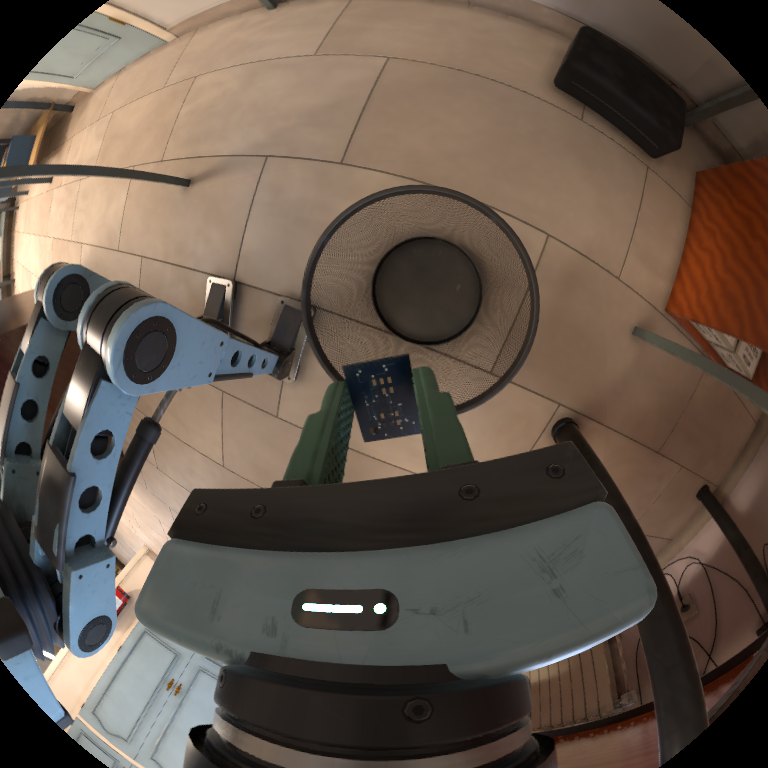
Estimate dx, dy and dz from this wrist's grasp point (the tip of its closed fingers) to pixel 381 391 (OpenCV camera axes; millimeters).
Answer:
(0, 1, -2)

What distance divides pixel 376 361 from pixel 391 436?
0.157ft

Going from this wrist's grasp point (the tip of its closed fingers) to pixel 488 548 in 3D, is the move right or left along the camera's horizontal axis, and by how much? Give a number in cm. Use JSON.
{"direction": "right", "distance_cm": 2.0}

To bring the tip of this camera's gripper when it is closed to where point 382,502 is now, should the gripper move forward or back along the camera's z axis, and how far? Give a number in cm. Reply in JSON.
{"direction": "back", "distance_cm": 9.4}

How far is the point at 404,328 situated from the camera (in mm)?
579

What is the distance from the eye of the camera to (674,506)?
0.609 meters

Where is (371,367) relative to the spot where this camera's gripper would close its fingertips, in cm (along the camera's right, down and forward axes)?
(-0.5, -1.2, -0.8)

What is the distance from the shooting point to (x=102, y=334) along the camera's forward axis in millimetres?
154

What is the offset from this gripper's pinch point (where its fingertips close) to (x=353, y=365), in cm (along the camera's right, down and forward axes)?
(-1.5, -1.3, -0.8)

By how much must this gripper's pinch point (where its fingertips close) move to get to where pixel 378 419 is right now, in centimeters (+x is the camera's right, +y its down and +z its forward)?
(-0.2, 1.7, 0.6)

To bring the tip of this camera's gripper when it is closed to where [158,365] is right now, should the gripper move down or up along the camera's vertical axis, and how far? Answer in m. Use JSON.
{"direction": "up", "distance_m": 0.021}

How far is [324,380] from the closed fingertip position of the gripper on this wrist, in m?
0.530

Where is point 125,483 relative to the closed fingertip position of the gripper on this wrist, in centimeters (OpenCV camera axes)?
(-31.6, 11.9, 7.9)

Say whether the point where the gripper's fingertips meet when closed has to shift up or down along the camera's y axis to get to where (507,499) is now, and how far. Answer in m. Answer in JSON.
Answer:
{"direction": "down", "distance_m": 0.020}

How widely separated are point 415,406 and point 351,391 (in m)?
0.036

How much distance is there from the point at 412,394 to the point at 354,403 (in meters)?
0.032

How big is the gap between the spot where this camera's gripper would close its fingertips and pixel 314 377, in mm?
539

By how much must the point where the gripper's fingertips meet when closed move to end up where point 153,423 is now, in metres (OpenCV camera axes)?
(-0.285, 0.046, 0.117)

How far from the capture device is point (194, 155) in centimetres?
48.1

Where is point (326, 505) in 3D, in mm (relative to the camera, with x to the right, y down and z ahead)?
(-13, 28, 61)
